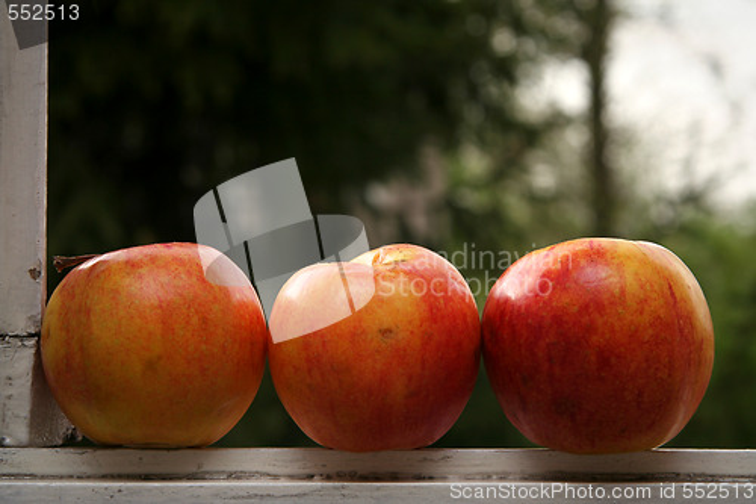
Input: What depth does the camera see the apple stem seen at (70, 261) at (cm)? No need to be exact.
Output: 40 cm
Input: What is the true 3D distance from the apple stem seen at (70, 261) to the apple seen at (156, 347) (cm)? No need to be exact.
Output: 6 cm
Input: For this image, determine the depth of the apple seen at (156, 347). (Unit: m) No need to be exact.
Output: 0.36 m
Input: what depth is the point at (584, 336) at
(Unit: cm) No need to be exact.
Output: 36 cm
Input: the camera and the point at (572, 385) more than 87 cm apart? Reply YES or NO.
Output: NO
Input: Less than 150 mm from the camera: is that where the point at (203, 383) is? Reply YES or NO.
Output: NO
